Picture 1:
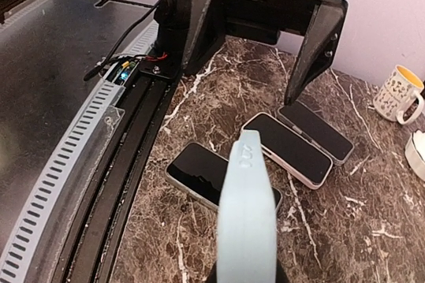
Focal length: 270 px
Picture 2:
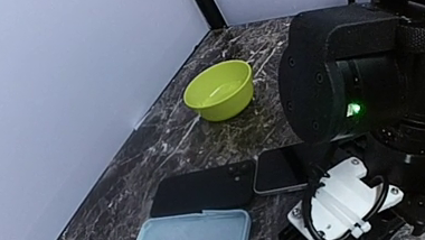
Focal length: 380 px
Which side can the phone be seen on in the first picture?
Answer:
right
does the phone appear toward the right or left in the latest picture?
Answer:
right
